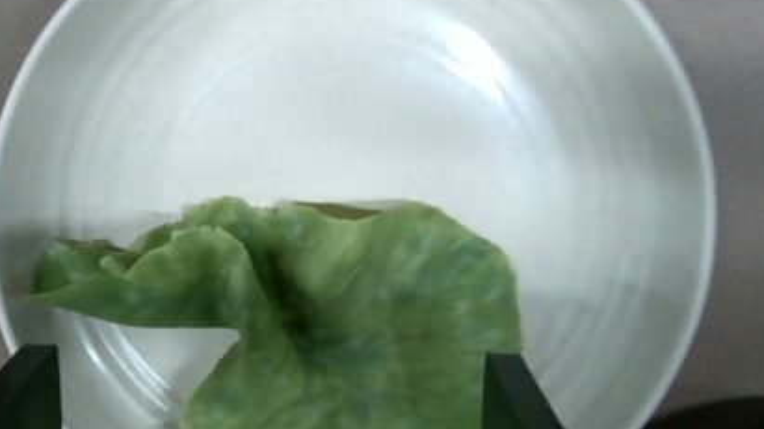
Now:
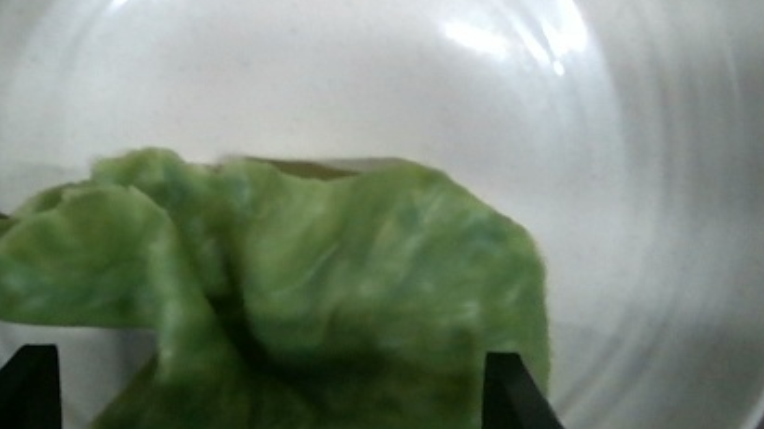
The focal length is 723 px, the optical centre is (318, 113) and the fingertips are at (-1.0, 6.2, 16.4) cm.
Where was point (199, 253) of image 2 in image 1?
[263, 271]
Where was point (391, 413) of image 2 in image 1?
[405, 384]
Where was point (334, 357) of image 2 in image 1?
[363, 343]
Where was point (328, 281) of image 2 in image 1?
[357, 289]
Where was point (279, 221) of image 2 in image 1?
[322, 249]
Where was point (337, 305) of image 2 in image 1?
[364, 306]
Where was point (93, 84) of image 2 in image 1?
[183, 152]
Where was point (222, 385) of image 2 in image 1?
[283, 366]
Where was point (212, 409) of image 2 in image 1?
[277, 384]
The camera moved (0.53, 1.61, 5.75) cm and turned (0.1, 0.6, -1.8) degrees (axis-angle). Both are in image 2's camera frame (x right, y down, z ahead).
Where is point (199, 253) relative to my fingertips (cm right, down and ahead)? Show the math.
In image 1: (263, 271)
Lens distortion: small
Without the rotation = (263, 271) rotated by (-0.1, -0.6, 1.8) degrees = (250, 271)
Shift in x = 250 - 199 = 51 px
Pixels from centre = 250 - 318 = -68 px
Depth = (focal length · move right - pixels from centre · move ahead) / shift = (723 · 0.53 - (-68) · 5.75) / 51 = (383.19 - (-391)) / 51 = 774.19 / 51 = 15.2 cm
Right of the camera = (x - centre x) · depth / focal length = (199 - 318) · 15.2 / 723 = -2.5 cm
Down from the camera = (y - centre y) · depth / focal length = (253 - 113) · 15.2 / 723 = 2.9 cm
From the fingertips = (right, down, depth) - fingertips = (-2.5, 2.9, 15.2) - (-1.0, 6.2, 16.4) = (-1.5, -3.3, -1.2) cm
Would closing now pinch that exact spot? no
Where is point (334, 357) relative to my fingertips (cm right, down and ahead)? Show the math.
In image 1: (363, 343)
Lens distortion: small, but the point shifts too little to triangulate reliably
Estimated depth ≈ 15.1 cm
Right of the camera = (x - centre x) · depth / focal length = (334 - 318) · 15.1 / 723 = 0.3 cm
Down from the camera = (y - centre y) · depth / focal length = (357 - 113) · 15.1 / 723 = 5.1 cm
From the fingertips = (right, down, depth) - fingertips = (0.3, 5.1, 15.1) - (-1.0, 6.2, 16.4) = (1.3, -1.1, -1.3) cm
Would closing now pinch that exact spot? maybe
